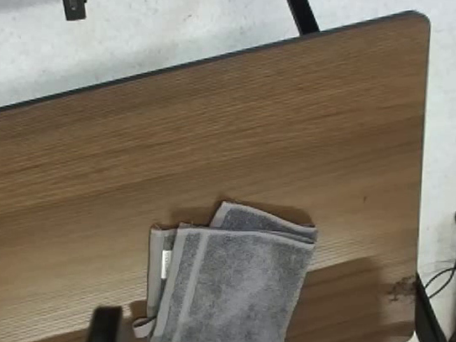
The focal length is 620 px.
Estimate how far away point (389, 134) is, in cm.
67.1
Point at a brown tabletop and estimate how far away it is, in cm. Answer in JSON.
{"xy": [30, 198], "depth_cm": 65.3}
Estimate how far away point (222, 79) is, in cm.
61.0
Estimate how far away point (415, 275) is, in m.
0.797
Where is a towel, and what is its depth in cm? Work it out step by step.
Location: (239, 287)
Edges: (148, 271), (305, 276)
Size in the image = √((305 − 148)² + (276 − 271)²) = 157 px
True size ≈ 19.3 cm
Distance = focal length × true size ÷ size in the image = 620 × 19.3 ÷ 157 = 76.2 cm
